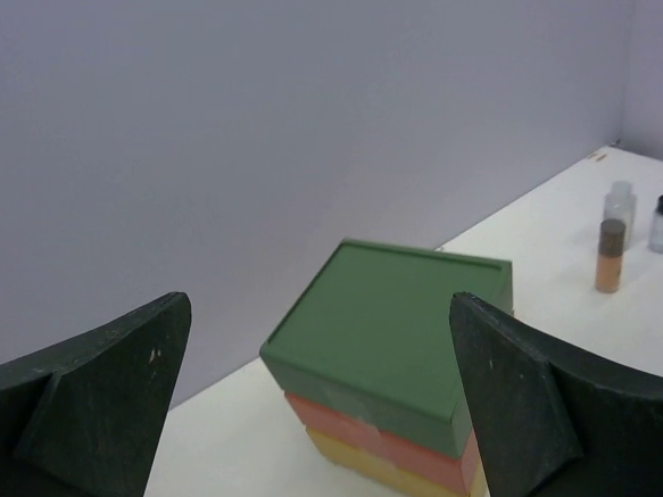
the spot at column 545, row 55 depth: 735 mm.
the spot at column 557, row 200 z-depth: 809 mm.
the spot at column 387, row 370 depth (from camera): 376 mm.
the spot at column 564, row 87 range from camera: 789 mm.
